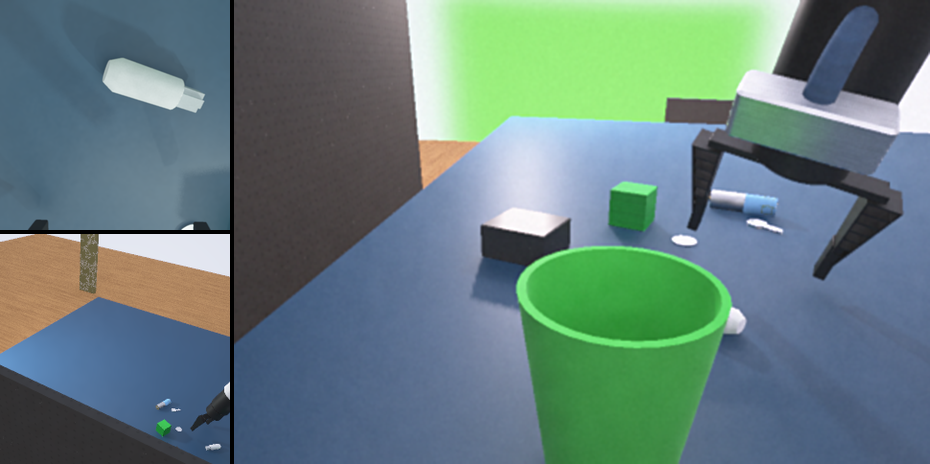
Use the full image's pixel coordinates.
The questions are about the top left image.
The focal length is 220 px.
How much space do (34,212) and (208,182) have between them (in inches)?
4.93

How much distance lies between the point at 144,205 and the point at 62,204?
2.32 inches

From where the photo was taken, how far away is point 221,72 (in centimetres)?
13.1

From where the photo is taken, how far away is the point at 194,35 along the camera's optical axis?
0.394 ft

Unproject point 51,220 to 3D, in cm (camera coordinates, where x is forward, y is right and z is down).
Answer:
(15.8, -4.3, 7.3)

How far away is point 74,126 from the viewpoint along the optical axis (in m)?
0.132

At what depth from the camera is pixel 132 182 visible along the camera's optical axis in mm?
155

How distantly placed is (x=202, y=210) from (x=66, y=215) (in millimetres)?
106

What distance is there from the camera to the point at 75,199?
154mm

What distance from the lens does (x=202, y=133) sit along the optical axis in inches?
5.77

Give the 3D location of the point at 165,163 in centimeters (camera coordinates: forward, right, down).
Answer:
(15.2, 3.4, 3.3)

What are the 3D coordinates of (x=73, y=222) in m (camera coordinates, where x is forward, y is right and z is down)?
(0.162, -0.030, 0.077)

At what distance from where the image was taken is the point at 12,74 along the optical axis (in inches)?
4.58

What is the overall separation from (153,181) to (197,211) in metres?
0.052

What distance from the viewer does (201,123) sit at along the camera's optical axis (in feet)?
0.470

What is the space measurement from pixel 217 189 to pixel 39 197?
0.427 feet

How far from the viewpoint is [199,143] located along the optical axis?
0.149m
